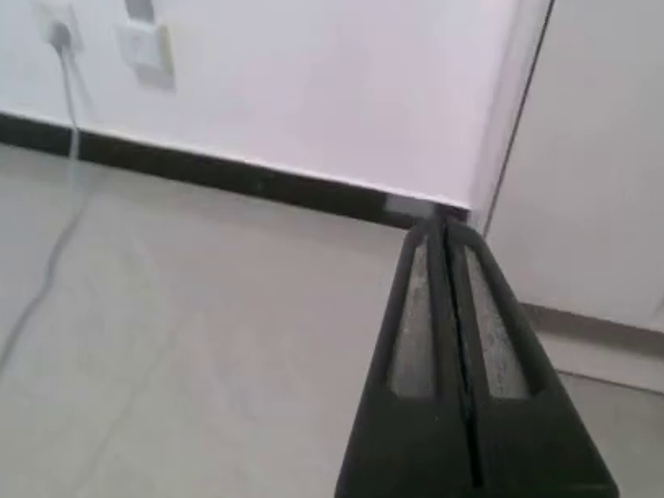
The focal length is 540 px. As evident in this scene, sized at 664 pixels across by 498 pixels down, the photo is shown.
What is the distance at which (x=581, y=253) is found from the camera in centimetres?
59.0

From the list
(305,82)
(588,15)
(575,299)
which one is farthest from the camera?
(305,82)

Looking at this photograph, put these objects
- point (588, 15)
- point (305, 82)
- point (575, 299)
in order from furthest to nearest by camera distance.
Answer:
point (305, 82) → point (575, 299) → point (588, 15)

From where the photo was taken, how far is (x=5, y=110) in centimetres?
102.0

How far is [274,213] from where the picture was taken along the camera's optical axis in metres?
0.950

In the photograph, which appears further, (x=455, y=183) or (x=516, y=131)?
(x=455, y=183)

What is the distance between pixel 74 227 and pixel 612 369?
87.1 cm

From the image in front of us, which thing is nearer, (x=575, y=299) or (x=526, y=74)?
(x=526, y=74)

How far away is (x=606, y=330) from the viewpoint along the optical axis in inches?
29.32

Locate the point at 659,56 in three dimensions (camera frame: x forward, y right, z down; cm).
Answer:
(43.5, 28.6, -16.9)

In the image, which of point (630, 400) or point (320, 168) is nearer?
point (630, 400)

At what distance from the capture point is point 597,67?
45.5cm

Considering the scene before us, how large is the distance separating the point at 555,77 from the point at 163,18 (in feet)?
1.977

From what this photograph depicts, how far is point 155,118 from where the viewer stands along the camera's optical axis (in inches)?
37.19

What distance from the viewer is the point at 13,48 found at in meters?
0.935

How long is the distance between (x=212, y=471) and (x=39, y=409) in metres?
0.238

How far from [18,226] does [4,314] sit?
180mm

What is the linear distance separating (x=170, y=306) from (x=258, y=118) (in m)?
0.326

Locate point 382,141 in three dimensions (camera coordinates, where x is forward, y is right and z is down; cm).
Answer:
(85.6, 8.3, -17.2)

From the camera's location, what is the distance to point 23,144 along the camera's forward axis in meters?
1.051

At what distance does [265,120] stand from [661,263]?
62.1 centimetres

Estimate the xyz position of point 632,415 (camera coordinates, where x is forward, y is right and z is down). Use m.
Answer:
(0.700, 0.421, 0.235)

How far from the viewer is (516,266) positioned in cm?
62.4
